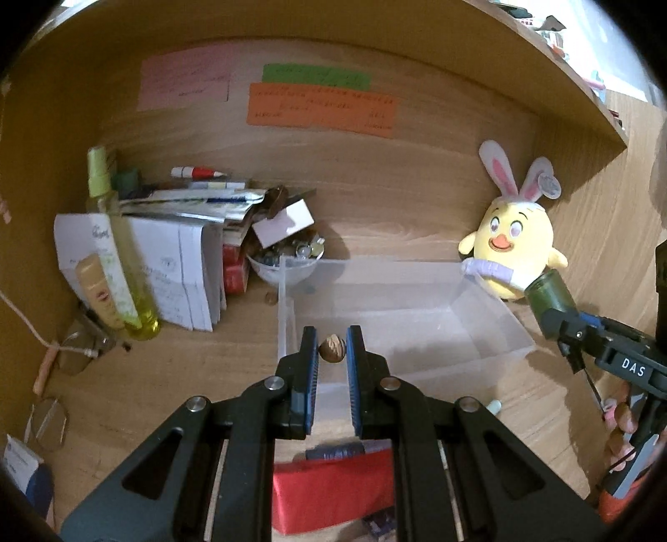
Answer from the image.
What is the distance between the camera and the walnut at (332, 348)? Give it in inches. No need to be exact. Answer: Approximately 5 in.
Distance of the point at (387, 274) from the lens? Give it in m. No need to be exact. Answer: Maybe 0.31 m.
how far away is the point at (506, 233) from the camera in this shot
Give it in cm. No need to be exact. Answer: That's 34 cm.
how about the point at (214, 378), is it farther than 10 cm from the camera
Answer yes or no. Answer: Yes
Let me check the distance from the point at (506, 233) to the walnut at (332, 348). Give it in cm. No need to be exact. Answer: Around 37 cm.
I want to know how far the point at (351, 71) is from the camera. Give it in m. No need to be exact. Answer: Around 0.28 m.
